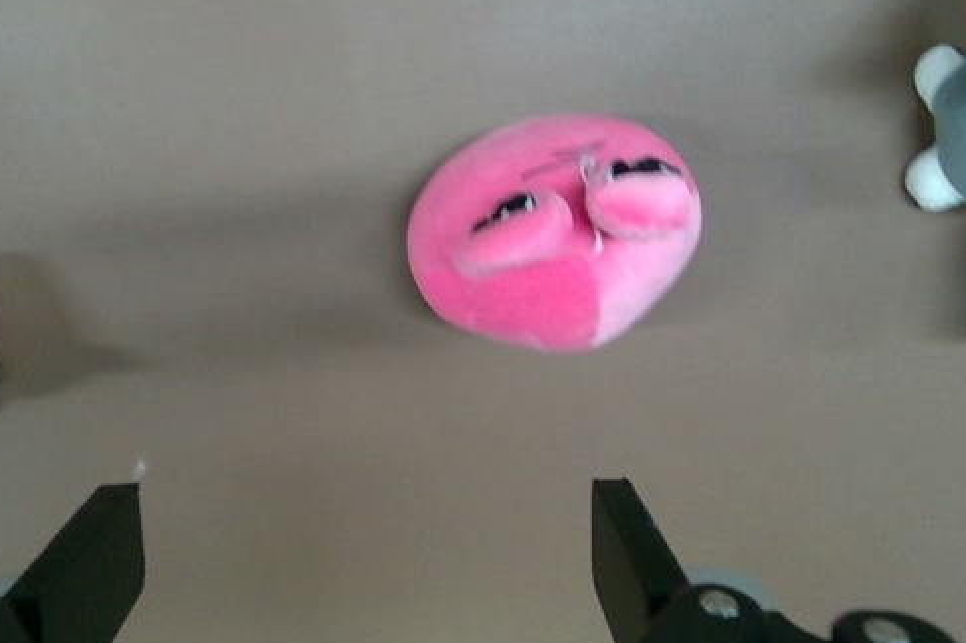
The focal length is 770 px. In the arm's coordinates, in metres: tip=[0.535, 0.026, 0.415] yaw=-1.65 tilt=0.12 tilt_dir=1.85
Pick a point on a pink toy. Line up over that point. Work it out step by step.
Pink toy: pixel (555, 230)
Where the gripper would land: (449, 239)
Offset right in the image ≈ 0.057 m
Offset up in the image ≈ 0.018 m
Image right, in the arm's axes = (cos(yaw), sin(yaw)) = (cos(-1.65), sin(-1.65)) = (-0.079, -0.997)
Image up, in the arm's axes = (-sin(yaw), cos(yaw)) = (0.997, -0.079)
Move = offset right × image right + offset up × image up = 0.057 × (-0.079, -0.997) + 0.018 × (0.997, -0.079) = (0.013, -0.058) m
New position = tip + move = (0.535, 0.026) + (0.013, -0.058) = (0.548, -0.032) m
Length of the move = √(0.013² + (-0.058)²) = 0.059 m
Lined up before moving (within 0.02 m)? 0.059 ≥ 0.02, so no
